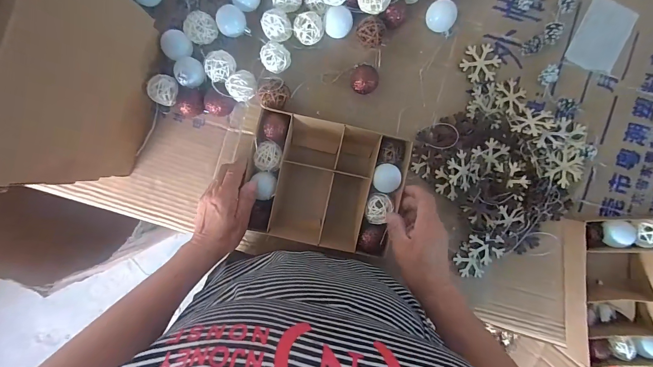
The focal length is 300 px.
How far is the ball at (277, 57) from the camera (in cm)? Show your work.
Endpoints: (275, 42), (275, 73)
Real size ≈ 4.2 cm
Size in the image = 73 - 42 = 31 px
Depth = focal length × real size / size in the image = 300 × 4.2 / 31 = 40.6 cm
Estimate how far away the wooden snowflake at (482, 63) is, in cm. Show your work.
Endpoints: (459, 63), (501, 63)
Real size ≈ 5.9 cm
Size in the image = 501 - 459 = 42 px
Depth = focal length × real size / size in the image = 300 × 5.9 / 42 = 42.1 cm
